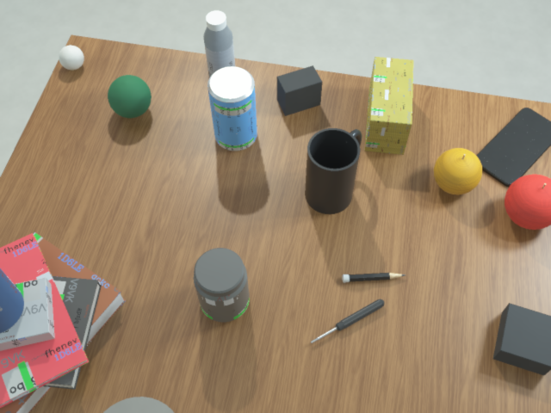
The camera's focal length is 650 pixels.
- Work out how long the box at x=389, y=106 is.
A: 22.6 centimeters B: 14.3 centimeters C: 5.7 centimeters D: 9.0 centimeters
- B: 14.3 centimeters
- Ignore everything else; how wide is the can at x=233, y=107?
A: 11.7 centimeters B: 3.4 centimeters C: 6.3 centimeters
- C: 6.3 centimeters
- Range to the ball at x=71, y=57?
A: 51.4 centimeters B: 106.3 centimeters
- B: 106.3 centimeters
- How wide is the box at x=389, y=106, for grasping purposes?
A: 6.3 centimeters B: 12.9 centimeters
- A: 6.3 centimeters
